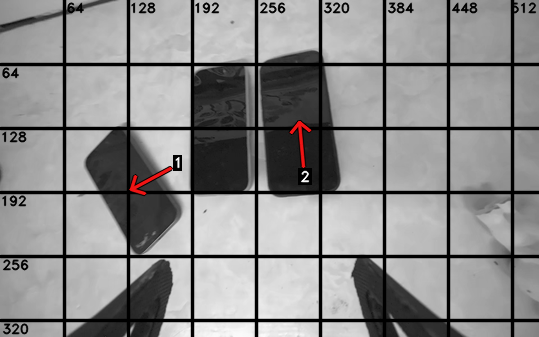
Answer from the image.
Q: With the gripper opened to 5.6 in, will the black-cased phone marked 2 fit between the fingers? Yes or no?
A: Yes.
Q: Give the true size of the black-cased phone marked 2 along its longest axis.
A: 6 in.
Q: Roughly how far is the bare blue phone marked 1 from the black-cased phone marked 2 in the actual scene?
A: 8 in.
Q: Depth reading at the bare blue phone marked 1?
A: 9 in.
